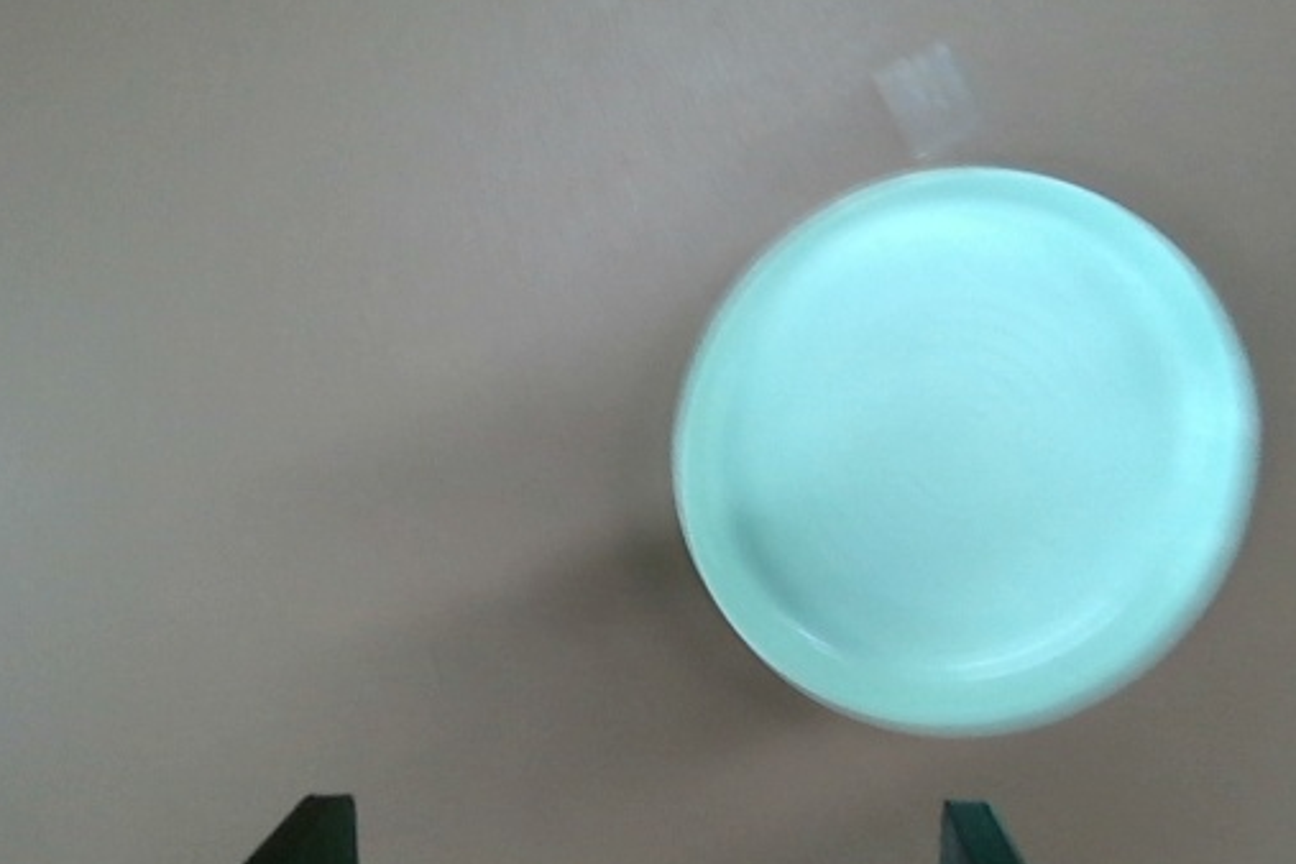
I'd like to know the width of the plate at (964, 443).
About 19.7 centimetres
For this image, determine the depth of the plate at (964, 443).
About 33.4 centimetres
